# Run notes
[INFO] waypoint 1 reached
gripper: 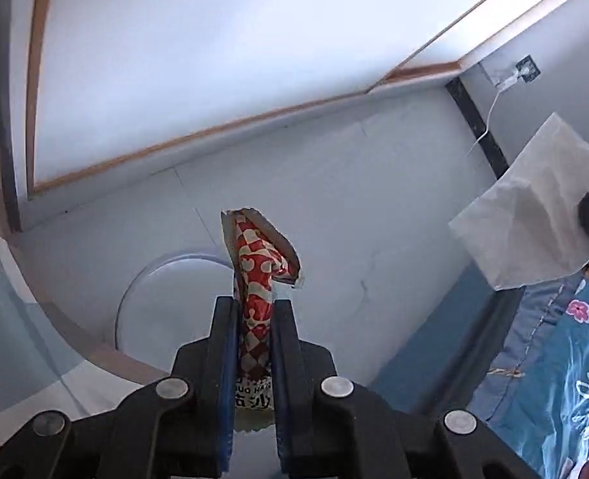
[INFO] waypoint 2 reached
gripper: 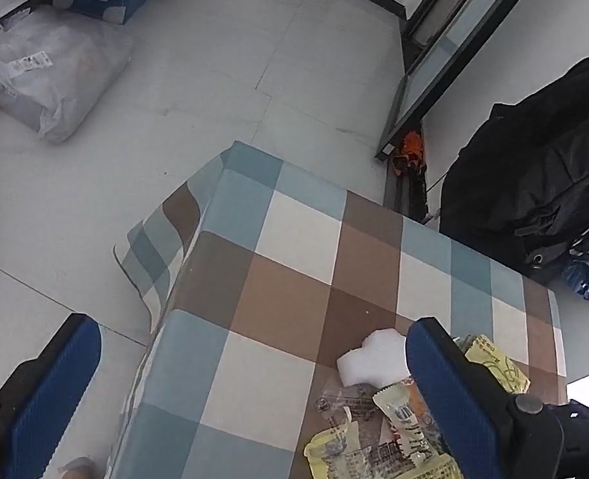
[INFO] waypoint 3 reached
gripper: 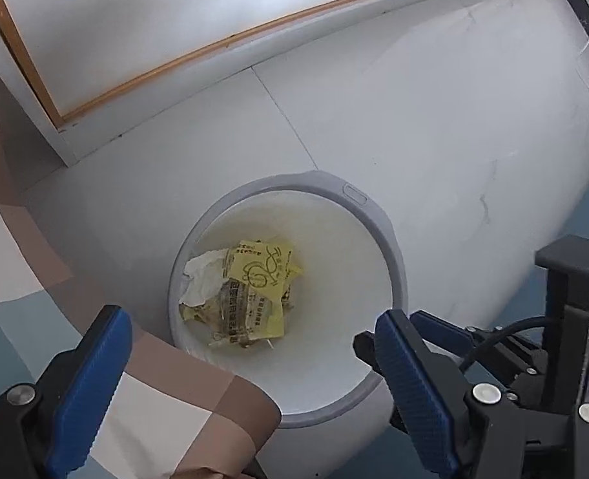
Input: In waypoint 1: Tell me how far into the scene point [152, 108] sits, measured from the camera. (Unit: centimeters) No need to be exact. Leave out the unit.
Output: 42
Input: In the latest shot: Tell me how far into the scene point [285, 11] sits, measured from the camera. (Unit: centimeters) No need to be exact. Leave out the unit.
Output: 42
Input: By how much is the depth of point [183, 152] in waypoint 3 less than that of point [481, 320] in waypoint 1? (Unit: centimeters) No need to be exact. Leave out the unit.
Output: 20
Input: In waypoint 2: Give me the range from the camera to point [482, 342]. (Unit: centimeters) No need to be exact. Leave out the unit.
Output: 33
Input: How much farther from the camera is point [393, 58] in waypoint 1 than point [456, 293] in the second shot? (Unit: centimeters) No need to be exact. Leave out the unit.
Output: 39
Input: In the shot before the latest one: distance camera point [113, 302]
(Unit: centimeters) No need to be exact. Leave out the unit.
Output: 62
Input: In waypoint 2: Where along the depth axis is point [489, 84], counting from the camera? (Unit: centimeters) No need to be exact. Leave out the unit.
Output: 86
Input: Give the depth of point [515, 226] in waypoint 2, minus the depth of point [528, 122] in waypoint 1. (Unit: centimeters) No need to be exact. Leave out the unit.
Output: -84
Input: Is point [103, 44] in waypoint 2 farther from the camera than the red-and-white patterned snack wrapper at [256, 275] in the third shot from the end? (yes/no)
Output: Yes
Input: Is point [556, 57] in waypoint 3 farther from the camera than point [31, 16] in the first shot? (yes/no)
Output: Yes
